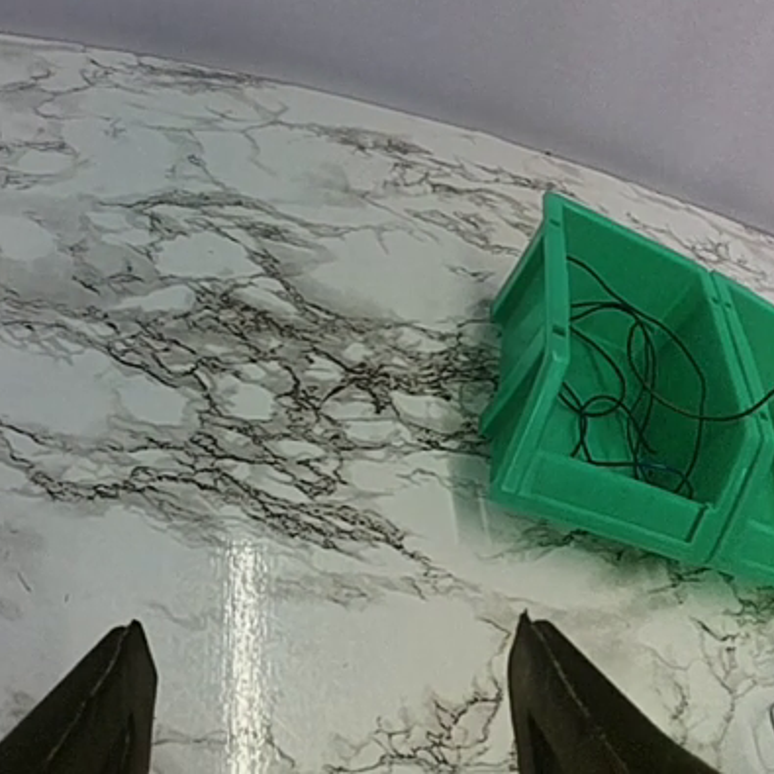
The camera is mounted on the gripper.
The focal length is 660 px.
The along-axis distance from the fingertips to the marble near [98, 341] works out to 20.2 centimeters.
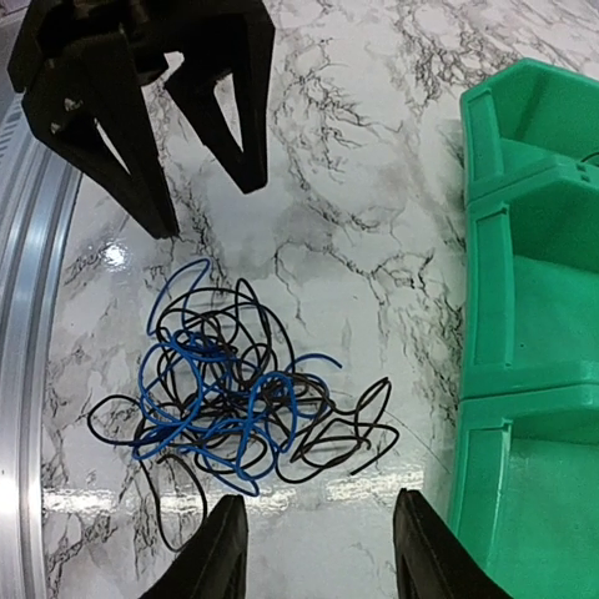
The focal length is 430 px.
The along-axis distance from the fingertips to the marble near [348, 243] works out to 19.8 centimeters.
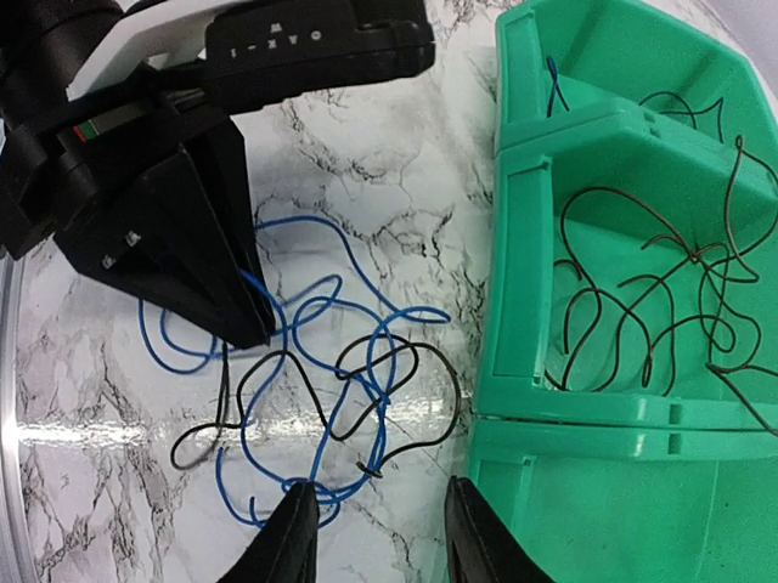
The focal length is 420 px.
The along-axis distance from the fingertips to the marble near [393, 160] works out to 16.6 centimeters.
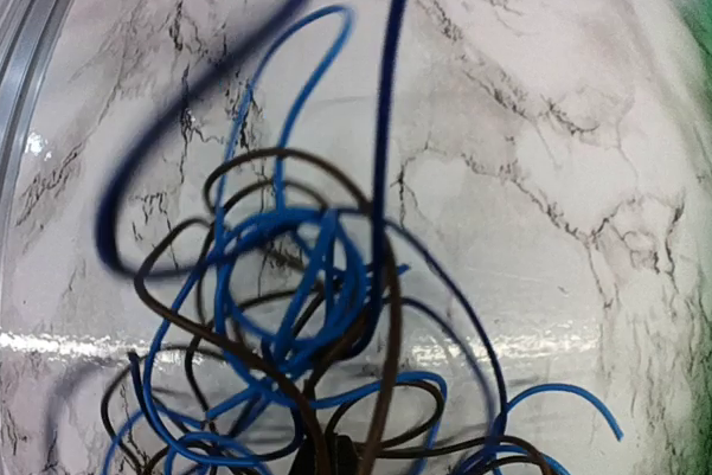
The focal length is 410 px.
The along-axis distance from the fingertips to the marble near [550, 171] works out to 4.6 centimeters.
